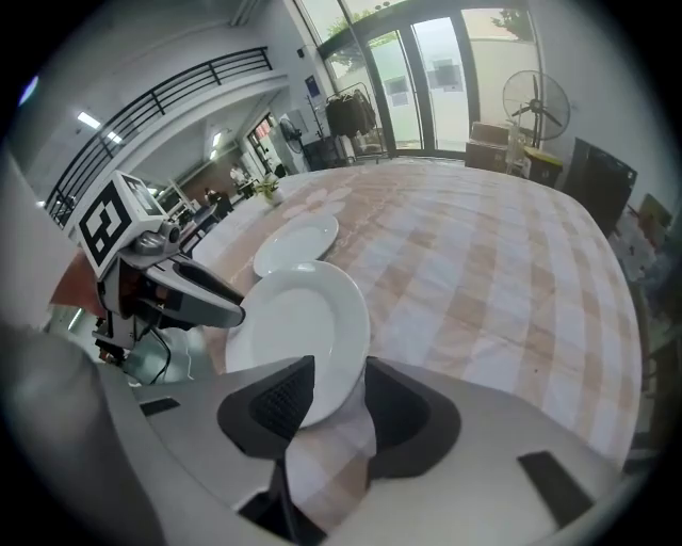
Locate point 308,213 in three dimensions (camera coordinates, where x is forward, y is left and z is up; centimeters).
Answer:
(32.0, 7.4, 13.2)

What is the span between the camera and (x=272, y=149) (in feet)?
11.77

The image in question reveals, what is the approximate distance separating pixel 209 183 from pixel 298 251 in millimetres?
5940

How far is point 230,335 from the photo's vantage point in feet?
0.47

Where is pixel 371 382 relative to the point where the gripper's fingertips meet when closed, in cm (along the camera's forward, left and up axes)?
(-1.3, -2.5, -1.7)

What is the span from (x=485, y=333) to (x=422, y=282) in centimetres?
7.0

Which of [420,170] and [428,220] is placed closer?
[428,220]

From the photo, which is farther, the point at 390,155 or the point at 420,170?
the point at 390,155

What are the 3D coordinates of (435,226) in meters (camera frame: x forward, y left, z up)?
(0.184, -0.118, 0.064)

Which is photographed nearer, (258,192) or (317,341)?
(317,341)

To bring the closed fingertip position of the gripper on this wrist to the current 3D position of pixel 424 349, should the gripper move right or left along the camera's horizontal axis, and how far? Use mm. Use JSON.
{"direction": "right", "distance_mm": 68}

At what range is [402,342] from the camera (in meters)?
0.11

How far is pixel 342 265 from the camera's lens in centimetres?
19.0

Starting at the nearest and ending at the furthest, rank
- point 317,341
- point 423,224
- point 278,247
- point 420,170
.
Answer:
point 317,341 < point 423,224 < point 278,247 < point 420,170

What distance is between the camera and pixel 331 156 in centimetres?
301.9

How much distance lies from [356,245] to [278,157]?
16.470 ft

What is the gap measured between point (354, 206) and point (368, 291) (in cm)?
19.1

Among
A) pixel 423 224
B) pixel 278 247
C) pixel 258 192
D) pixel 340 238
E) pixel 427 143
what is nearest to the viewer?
pixel 423 224

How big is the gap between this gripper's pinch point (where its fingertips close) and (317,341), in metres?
0.03

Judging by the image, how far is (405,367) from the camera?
87 mm

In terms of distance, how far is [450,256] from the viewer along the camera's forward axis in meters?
0.15

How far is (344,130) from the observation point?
7.783 ft

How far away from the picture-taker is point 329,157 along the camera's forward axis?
3.05 m

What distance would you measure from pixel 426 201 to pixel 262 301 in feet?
0.89

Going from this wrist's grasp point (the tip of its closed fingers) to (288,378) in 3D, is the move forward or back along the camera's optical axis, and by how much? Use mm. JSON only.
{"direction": "back", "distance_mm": 33}

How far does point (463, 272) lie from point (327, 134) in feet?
12.66

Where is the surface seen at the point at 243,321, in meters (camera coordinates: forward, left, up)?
(0.149, 0.105, -0.048)
